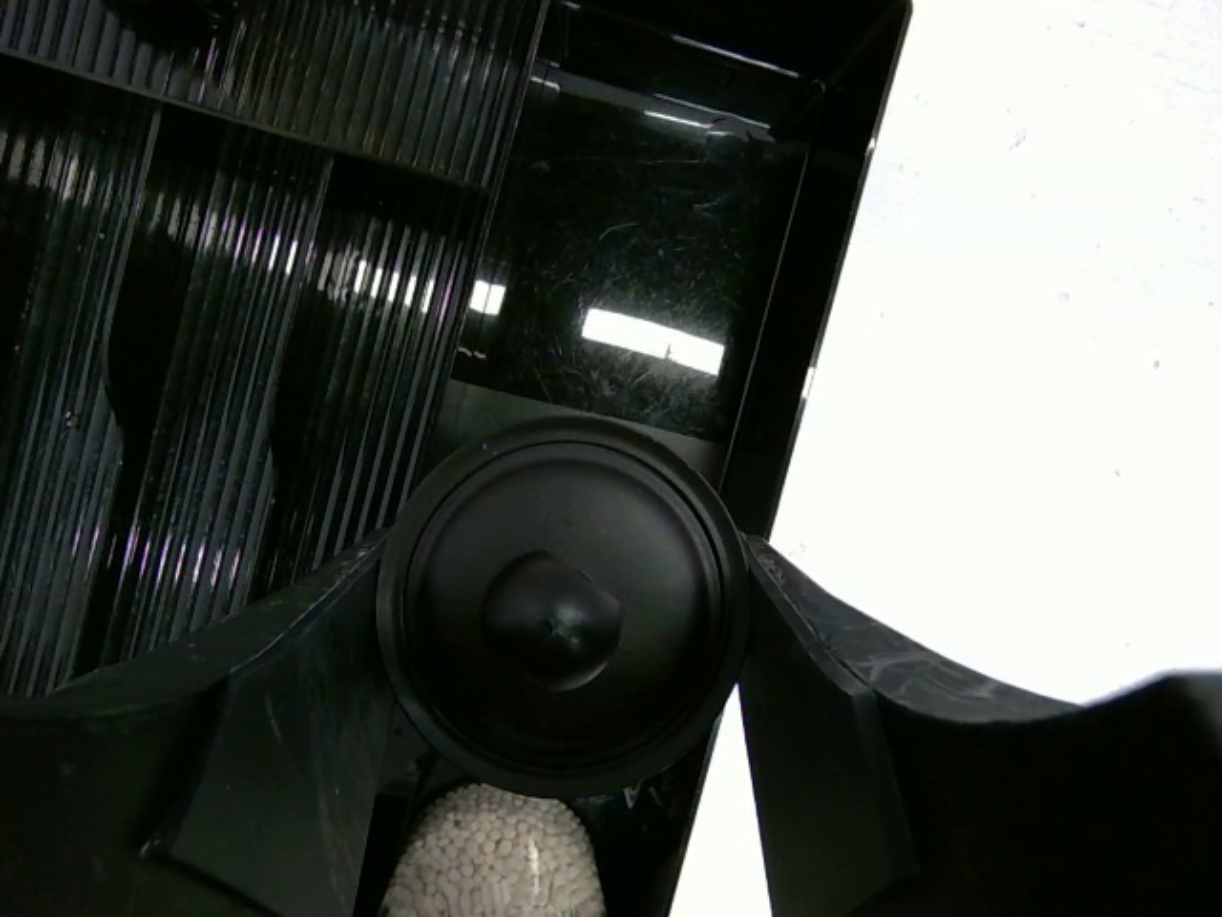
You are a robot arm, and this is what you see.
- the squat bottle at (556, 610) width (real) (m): 0.058
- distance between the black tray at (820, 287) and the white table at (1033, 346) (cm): 10.4
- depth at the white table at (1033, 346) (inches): 9.7
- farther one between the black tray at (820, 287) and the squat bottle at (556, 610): black tray
